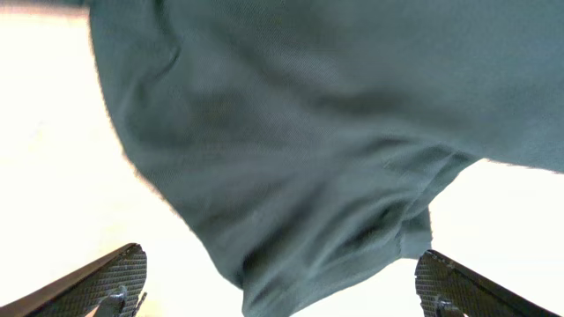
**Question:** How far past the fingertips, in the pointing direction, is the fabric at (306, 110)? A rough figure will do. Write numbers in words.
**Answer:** Nine centimetres

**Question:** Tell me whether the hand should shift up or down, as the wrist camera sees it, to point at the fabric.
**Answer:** Up

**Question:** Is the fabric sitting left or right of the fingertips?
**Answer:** Right

